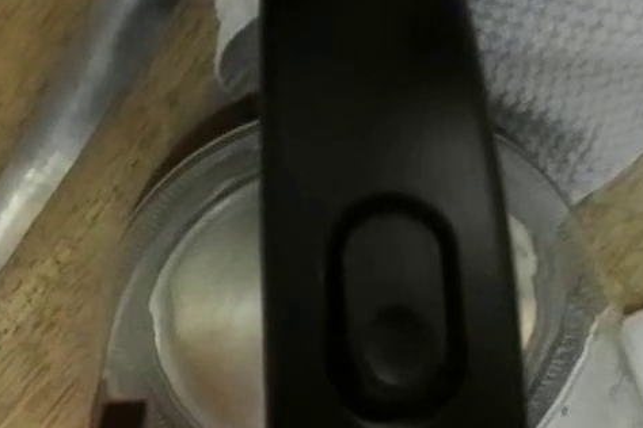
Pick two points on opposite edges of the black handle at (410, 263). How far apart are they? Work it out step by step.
Physical span ≈ 3.5 cm
Opposite edges: (261, 271), (512, 258)
Apparent span = √((512 - 261)² + (271 - 258)²) = 251 px
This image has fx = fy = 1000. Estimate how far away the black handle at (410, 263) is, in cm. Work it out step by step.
Depth = focal length × physical span / apparent span = 1000 × 3.5 / 251 = 13.9 cm
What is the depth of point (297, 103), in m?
0.15
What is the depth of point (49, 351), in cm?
36.1
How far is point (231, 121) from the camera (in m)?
0.30
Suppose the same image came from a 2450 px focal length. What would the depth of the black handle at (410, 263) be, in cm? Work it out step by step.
Depth = focal length × physical span / apparent span = 2450 × 3.5 / 251 = 34.2 cm
